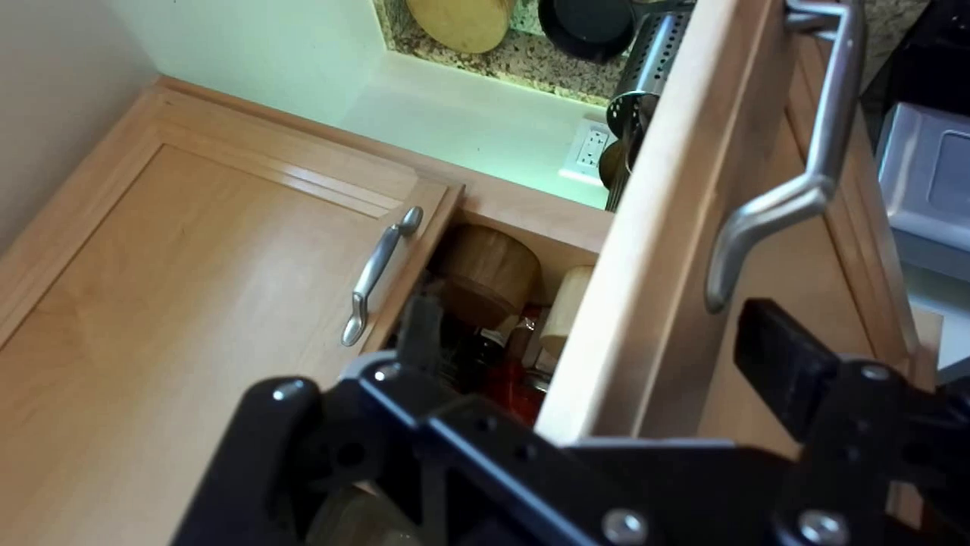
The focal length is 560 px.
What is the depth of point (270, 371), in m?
0.424
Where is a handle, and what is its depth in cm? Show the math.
Location: (405, 226)
Endpoints: (341, 341), (412, 207)
Span in the image = sqrt((412 - 341)^2 + (341 - 207)^2) = 152 px
Actual span ≈ 12.2 cm
Distance from the camera = focal length * actual span / span in the image = 560 * 12.2 / 152 = 44.9 cm
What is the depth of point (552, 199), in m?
0.484
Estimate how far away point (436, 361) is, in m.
0.139
